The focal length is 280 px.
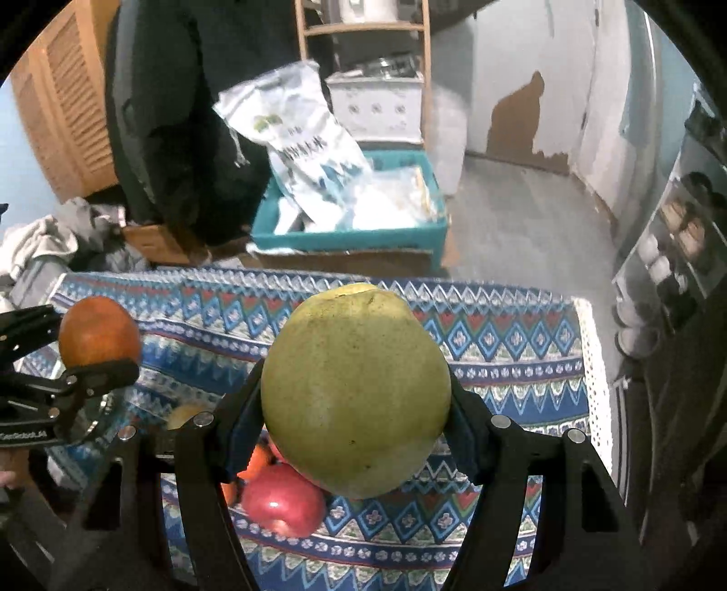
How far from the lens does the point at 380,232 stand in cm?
45.5

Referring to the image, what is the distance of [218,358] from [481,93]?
1.533m

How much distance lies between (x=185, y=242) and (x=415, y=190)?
2.683 feet

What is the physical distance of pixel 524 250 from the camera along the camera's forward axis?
881 millimetres

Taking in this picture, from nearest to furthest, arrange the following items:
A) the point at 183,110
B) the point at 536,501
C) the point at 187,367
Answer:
the point at 536,501
the point at 187,367
the point at 183,110

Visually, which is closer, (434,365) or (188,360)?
(434,365)

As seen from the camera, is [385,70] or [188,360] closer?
[188,360]

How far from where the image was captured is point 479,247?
906mm

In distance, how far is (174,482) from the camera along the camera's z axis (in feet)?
0.716

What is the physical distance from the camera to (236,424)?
2.85 inches

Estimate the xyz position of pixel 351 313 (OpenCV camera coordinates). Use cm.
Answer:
(0.0, 0.6, 7.9)

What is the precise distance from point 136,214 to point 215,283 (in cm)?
51.9

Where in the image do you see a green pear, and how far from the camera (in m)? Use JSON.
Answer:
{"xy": [357, 391], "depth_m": 0.069}

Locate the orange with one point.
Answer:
(99, 331)

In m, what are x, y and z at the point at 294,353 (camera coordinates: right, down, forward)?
(-0.017, 0.017, 0.079)

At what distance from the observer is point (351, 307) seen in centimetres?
8.1

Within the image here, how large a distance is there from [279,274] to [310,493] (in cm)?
27.0

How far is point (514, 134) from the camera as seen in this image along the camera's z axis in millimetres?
1151

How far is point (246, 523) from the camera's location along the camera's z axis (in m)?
0.200
